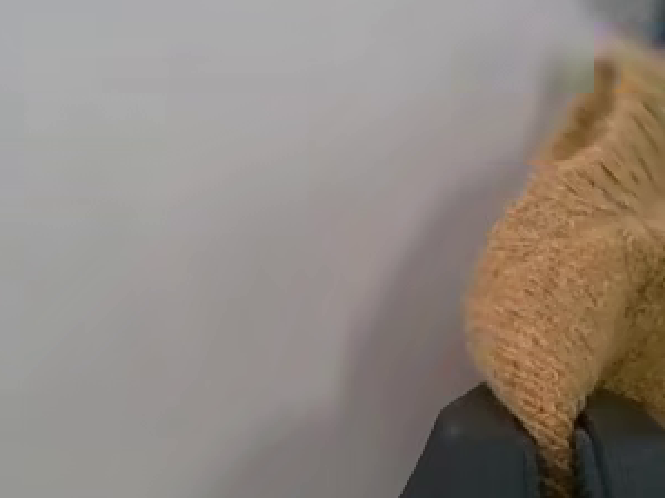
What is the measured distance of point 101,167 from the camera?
0.118 meters

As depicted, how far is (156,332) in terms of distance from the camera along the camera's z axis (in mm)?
108

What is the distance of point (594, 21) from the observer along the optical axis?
17.3cm

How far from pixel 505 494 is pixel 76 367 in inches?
2.20

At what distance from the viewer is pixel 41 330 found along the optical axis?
0.344ft

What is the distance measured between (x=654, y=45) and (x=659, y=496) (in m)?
0.133

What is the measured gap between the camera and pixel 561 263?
0.297ft

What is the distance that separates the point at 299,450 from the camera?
0.105 metres

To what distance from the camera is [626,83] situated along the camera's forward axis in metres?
0.118

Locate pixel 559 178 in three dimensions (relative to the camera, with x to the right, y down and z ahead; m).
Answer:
(0.026, -0.008, 0.101)

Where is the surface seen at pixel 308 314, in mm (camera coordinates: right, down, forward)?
(-3, 9, 115)

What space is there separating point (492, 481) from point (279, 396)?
43 millimetres

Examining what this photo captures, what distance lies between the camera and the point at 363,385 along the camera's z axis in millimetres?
112

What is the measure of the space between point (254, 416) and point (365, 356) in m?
0.017

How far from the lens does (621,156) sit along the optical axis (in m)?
0.108

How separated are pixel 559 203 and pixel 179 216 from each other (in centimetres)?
4.8

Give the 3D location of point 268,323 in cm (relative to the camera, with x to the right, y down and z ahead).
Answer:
(-0.8, 0.9, 11.3)
